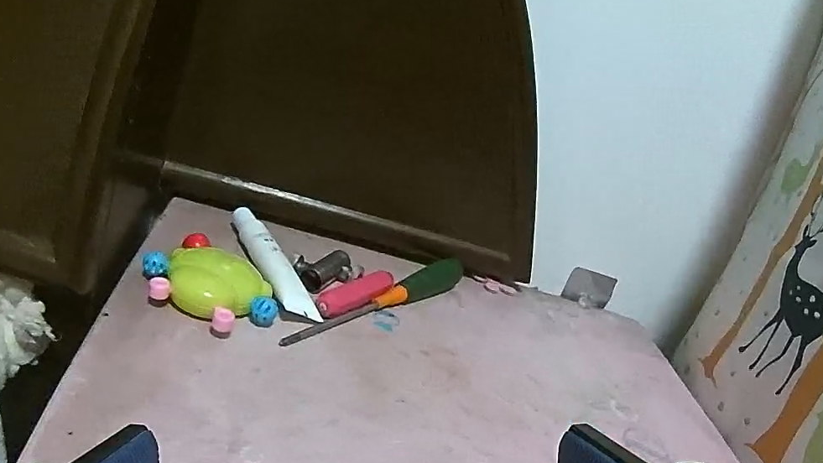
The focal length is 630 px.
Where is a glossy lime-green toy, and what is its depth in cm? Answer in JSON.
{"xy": [208, 278], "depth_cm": 37.9}
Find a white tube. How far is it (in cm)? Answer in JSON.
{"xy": [260, 245], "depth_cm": 44.8}
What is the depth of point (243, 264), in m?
0.404
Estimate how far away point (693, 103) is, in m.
0.524
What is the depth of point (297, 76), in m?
0.474
